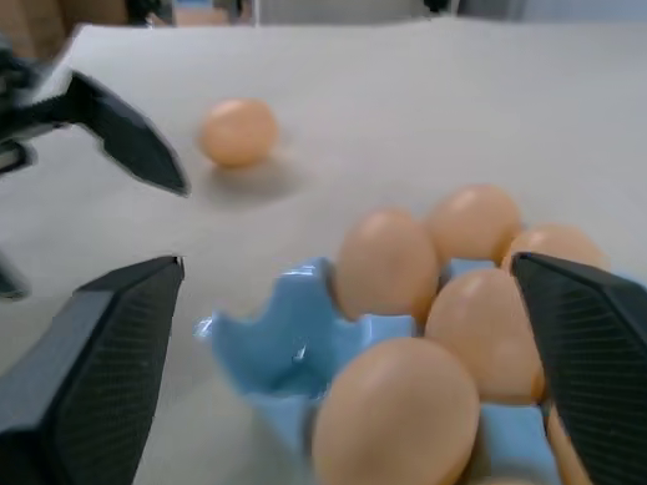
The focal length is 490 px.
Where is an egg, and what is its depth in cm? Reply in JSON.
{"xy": [398, 428], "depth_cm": 12.9}
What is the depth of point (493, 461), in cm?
14.0
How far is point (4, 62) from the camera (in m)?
0.189
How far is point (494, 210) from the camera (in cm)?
21.3
